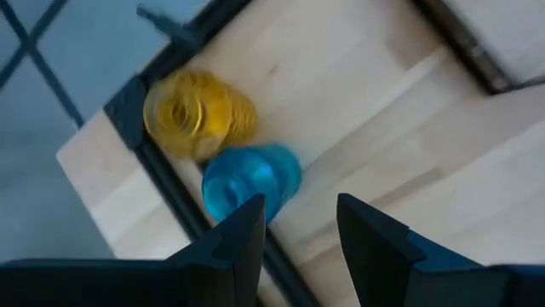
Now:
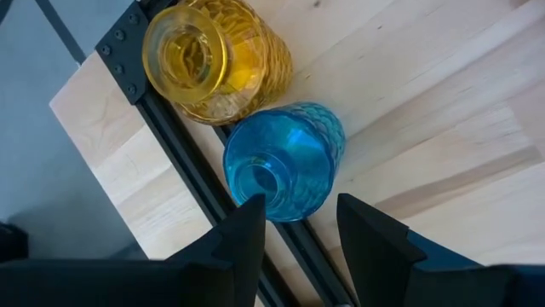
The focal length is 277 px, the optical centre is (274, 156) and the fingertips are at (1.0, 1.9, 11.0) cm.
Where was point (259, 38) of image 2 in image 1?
[224, 99]
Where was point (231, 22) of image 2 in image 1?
[204, 89]
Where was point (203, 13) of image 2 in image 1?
[184, 85]
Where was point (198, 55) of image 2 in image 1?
[182, 111]
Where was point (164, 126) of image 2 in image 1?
[156, 167]
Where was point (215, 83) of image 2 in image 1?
[193, 130]
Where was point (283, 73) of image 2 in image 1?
[248, 121]
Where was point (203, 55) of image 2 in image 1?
[185, 111]
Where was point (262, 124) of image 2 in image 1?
[231, 158]
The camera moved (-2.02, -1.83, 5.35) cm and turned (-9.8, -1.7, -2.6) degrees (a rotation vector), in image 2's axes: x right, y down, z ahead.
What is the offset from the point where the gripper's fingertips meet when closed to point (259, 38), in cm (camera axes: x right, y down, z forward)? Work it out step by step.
Same point in image 1: (224, 99)
Lens distortion: small
Corrected for the turn = (224, 99) rotated by (9.8, 1.7, 2.6) degrees = (234, 46)
Disparity in x = 234 - 259 = -25 px
Pixels from centre = 234 - 274 = -40 px
Depth = (focal length × move right - pixels from centre × move ahead) / disparity = (277 × (-2.02) - (-40) × 5.35) / (-25) = (-559.54 - (-214)) / (-25) = -345.54 / (-25) = 13.8 cm
Right of the camera = (x - centre x) × depth / focal length = (259 - 274) × 13.8 / 277 = -0.7 cm
Down from the camera = (y - centre y) × depth / focal length = (38 - 156) × 13.8 / 277 = -5.9 cm
Offset = (right, down, depth) - fingertips = (-0.7, -5.9, 13.8) - (1.0, 1.9, 11.0) = (-1.7, -7.8, 2.8) cm
Between the fingers? no
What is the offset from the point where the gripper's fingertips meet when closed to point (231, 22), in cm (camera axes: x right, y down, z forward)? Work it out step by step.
Same point in image 1: (204, 89)
Lens distortion: small
Corrected for the turn = (204, 89) rotated by (9.8, 1.7, 2.6) degrees = (213, 34)
Disparity in x = 213 - 231 = -18 px
Pixels from centre = 213 - 274 = -61 px
Depth = (focal length × move right - pixels from centre × move ahead) / disparity = (277 × (-2.02) - (-61) × 5.35) / (-18) = (-559.54 - (-326.35)) / (-18) = -233.19 / (-18) = 13.0 cm
Right of the camera = (x - centre x) × depth / focal length = (231 - 274) × 13.0 / 277 = -2.0 cm
Down from the camera = (y - centre y) × depth / focal length = (22 - 156) × 13.0 / 277 = -6.3 cm
Offset = (right, down, depth) - fingertips = (-2.0, -6.3, 13.0) - (1.0, 1.9, 11.0) = (-3.0, -8.2, 2.0) cm
Between the fingers? no
